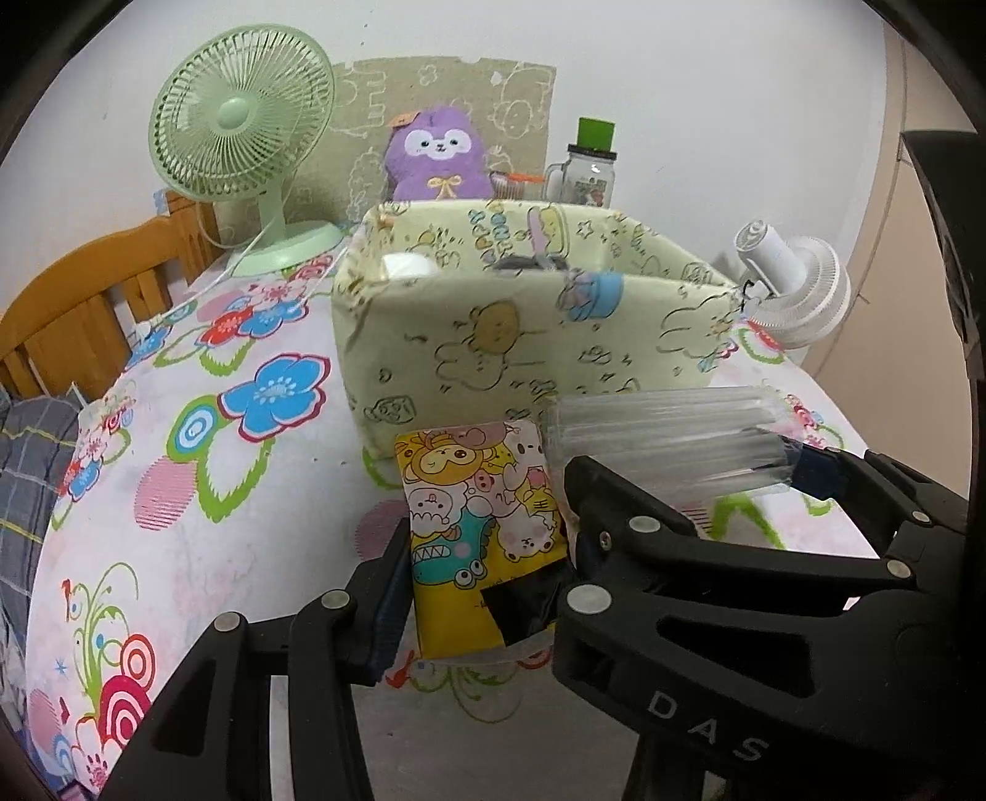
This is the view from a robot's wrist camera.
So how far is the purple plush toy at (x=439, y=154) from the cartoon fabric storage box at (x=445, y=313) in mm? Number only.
419
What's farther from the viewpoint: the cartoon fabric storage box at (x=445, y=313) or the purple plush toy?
purple plush toy
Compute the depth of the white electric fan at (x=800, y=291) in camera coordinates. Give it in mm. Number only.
546
